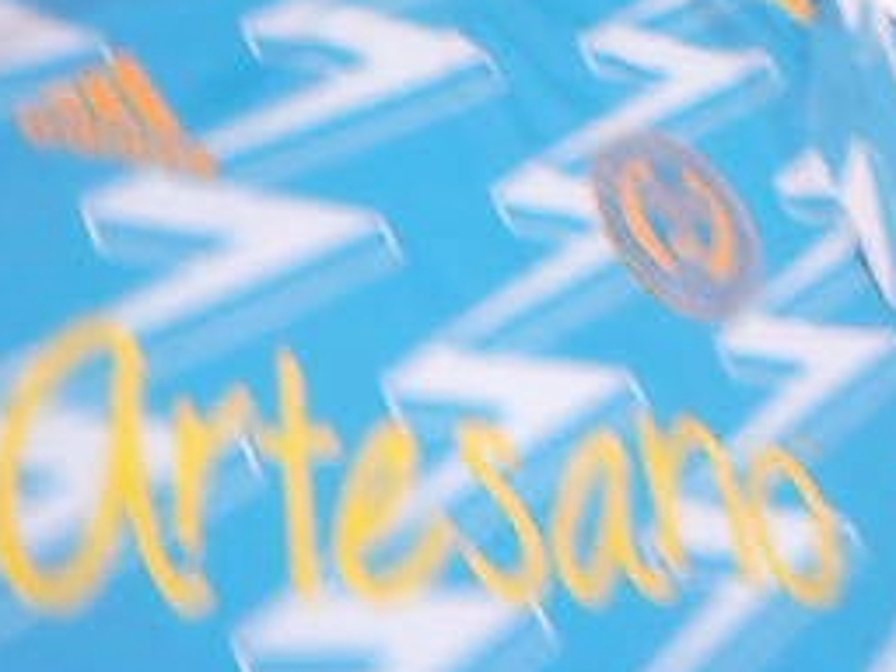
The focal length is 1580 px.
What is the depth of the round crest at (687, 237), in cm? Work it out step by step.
True span ≈ 7.2 cm
Opposite edges: (614, 140), (740, 308)
Apparent span = √((740 - 614)² + (308 - 140)²) = 210 px
Depth = focal length · true span / apparent span = 1580 · 7.2 / 210 = 54.2 cm
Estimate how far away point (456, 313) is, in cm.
46.4
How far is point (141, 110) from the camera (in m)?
0.426
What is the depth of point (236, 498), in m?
0.395
